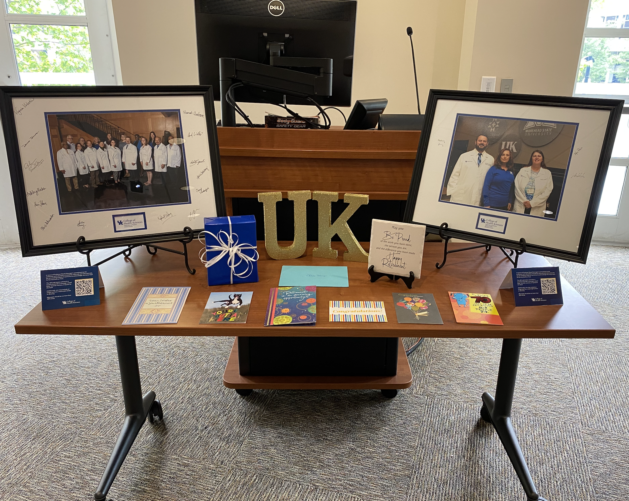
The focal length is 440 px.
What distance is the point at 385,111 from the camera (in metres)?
3.37

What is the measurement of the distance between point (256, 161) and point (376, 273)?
1.91ft

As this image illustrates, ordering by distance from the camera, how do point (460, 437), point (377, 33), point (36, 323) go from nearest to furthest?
point (36, 323)
point (460, 437)
point (377, 33)

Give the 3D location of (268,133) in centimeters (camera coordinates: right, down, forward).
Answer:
(-15, -38, 145)

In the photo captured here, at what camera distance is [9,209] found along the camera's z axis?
326cm

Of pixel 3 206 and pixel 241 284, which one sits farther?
pixel 3 206

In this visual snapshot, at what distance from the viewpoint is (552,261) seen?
3.09 meters

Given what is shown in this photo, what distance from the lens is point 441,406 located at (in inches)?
69.7

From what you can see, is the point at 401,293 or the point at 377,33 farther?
the point at 377,33

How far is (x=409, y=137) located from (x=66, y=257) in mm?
2656

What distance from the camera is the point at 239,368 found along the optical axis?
167 centimetres

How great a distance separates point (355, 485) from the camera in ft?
4.65

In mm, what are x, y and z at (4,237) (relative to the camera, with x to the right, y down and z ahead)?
(-2341, -99, 3312)

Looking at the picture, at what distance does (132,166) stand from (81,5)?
8.31 feet

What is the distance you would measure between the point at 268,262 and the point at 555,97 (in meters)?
0.90

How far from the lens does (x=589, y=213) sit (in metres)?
1.10

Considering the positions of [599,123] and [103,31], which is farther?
[103,31]

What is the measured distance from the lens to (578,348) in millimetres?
2186

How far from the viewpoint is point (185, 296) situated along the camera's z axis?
1156 millimetres

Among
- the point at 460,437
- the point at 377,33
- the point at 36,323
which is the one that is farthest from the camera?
the point at 377,33

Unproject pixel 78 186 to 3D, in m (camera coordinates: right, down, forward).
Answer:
(-0.63, -0.17, 1.17)

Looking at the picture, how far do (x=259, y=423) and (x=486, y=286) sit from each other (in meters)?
1.00

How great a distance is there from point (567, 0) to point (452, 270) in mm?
2127
